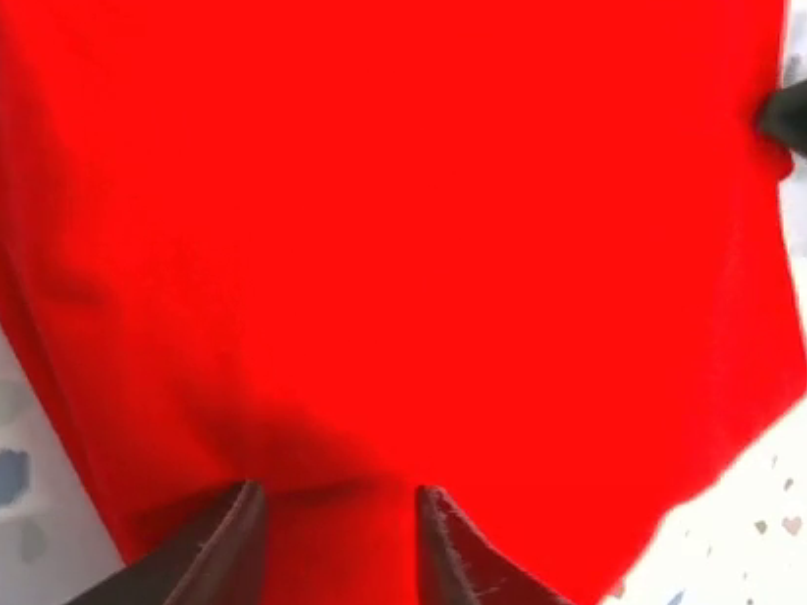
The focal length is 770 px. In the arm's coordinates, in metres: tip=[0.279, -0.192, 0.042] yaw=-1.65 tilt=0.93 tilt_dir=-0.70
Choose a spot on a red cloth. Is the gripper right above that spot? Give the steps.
Red cloth: pixel (356, 199)
Spot straight below the gripper: (305, 487)
Error right in the image ~ 0.009 m
Error up in the image ~ 0.058 m
Image right, in the arm's axes = (cos(yaw), sin(yaw)) = (cos(-1.65), sin(-1.65)) = (-0.079, -0.997)
Image up, in the arm's axes = (-sin(yaw), cos(yaw)) = (0.997, -0.079)
Move = error right * image right + error up * image up = 0.009 * (-0.079, -0.997) + 0.058 * (0.997, -0.079) = (0.057, -0.014) m
Target = tip + move = (0.279, -0.192) + (0.057, -0.014) = (0.336, -0.206) m
Length of the move = sqrt(0.057**2 + (-0.014)**2) = 0.059 m
Lined up (within 0.02 m)? 0.059 >= 0.02, so no
